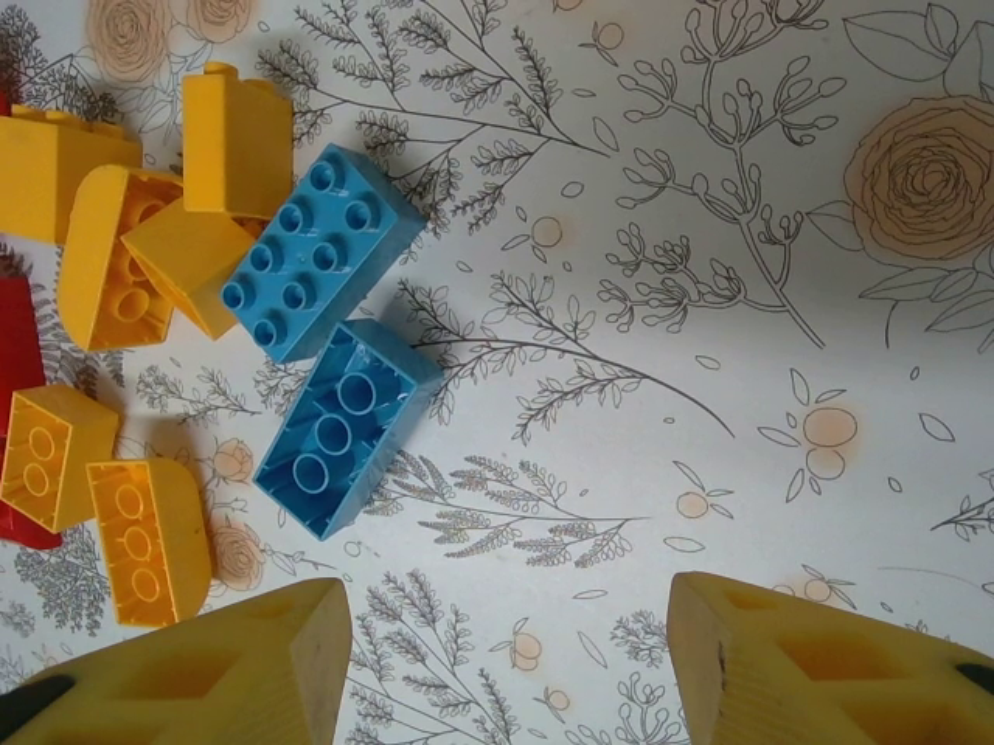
In a copy of this image mirrored top-to-bottom, is the blue lego located at 344,225 to the right or left of the red lego located at 22,371?
=> right
If you pull the red lego located at 22,371 toward the centre of the photo, on which side of it are you, left or right?
=> right
If a printer prints this photo starting from its bottom edge, which of the blue lego located at 344,225 or the red lego located at 22,371 gets printed first?
=> the red lego
When handing tools across in bottom-to-top image order, which of the blue lego located at 344,225 or the red lego located at 22,371 passes over first?
=> the red lego
